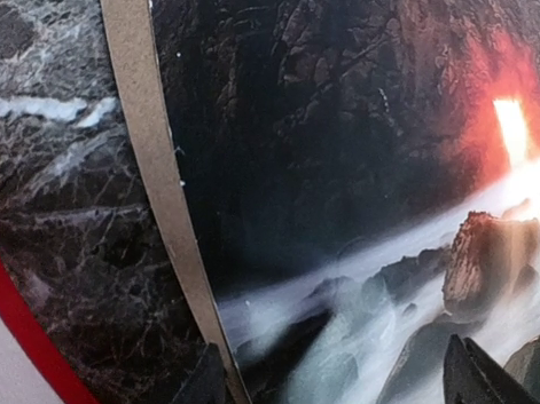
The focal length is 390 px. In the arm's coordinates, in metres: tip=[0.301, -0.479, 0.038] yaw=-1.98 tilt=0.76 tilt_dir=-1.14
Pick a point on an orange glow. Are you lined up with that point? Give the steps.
Orange glow: pixel (510, 116)
Spot straight below the gripper: (296, 339)
Gap right in the image ~ 0.111 m
Gap up in the image ~ 0.080 m
Image right, in the arm's axes = (cos(yaw), sin(yaw)) = (cos(-1.98), sin(-1.98)) = (-0.398, -0.917)
Image up, in the arm's axes = (-sin(yaw), cos(yaw)) = (0.917, -0.398)
Move = gap right * image right + gap up * image up = 0.111 * (-0.398, -0.917) + 0.080 * (0.917, -0.398) = (0.029, -0.134) m
Goal = tip + move = (0.301, -0.479) + (0.029, -0.134) = (0.330, -0.613) m
Length of the move = sqrt(0.029**2 + (-0.134)**2) = 0.137 m
Lined up (within 0.02 m)? 0.137 >= 0.02, so no
